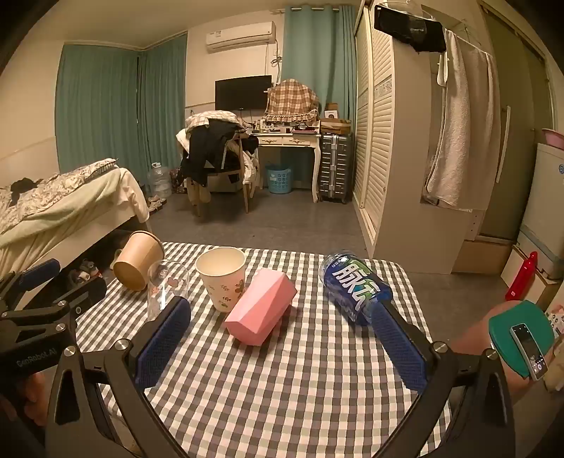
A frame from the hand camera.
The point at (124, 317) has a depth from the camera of 0.27 m.
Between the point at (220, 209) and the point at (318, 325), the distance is 1.95 m.
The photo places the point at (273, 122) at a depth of 2.15 m.
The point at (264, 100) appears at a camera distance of 2.20 m.
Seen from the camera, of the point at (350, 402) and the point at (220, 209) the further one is the point at (220, 209).
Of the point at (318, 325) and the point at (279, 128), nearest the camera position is the point at (318, 325).
